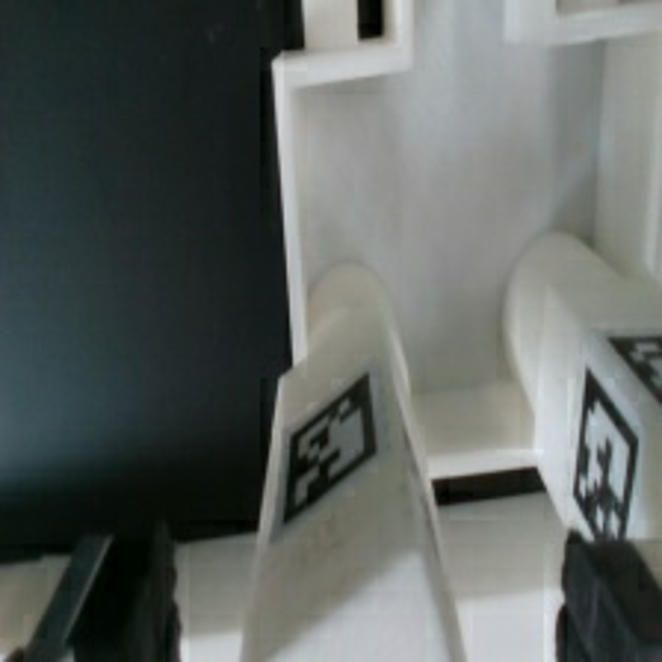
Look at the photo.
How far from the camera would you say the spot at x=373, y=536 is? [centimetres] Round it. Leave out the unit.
8

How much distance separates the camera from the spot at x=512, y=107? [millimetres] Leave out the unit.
145

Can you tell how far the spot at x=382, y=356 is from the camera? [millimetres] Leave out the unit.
108

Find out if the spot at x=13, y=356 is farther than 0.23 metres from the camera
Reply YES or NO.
NO

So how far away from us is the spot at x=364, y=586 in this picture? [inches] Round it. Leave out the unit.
3

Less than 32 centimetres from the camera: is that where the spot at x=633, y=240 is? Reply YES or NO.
YES

